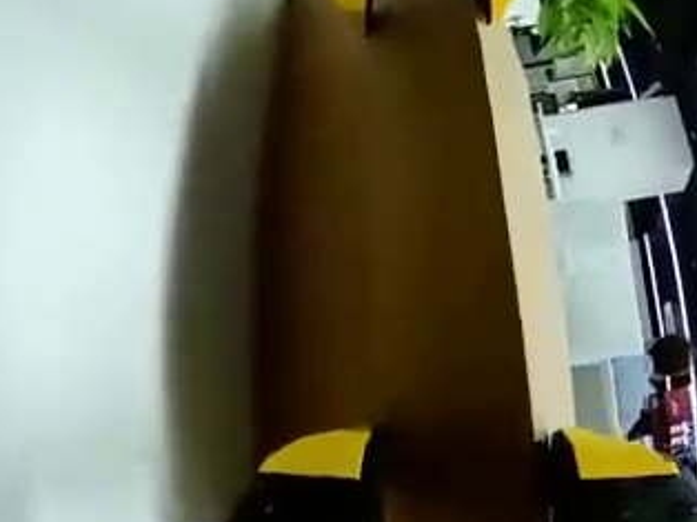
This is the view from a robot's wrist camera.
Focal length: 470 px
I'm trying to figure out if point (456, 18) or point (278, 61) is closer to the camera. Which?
point (456, 18)
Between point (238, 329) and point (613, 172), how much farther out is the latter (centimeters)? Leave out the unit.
476.9
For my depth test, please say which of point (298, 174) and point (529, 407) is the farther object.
point (298, 174)
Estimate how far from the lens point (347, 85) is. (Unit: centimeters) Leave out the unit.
16.2
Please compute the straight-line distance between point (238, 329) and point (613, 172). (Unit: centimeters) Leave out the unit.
585.2
